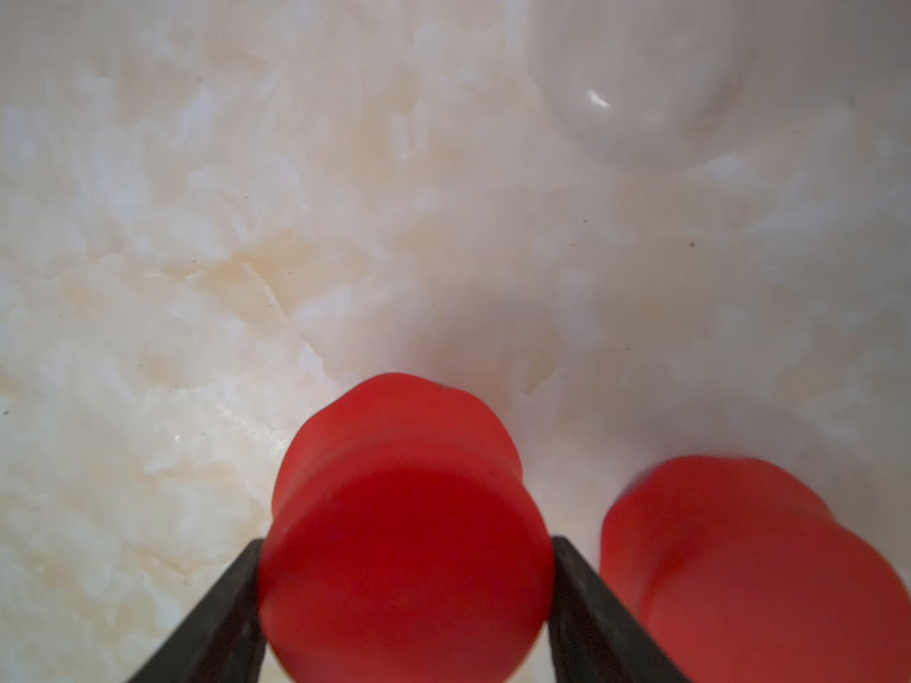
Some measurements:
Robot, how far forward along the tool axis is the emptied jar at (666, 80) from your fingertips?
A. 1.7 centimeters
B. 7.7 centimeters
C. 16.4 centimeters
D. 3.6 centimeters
B

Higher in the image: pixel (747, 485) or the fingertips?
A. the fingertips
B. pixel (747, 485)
B

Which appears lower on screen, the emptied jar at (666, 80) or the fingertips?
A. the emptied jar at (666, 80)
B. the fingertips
B

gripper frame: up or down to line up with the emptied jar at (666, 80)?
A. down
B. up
B

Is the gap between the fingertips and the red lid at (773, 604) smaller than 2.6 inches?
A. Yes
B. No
B

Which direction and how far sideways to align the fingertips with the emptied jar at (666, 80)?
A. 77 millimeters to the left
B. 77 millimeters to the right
B

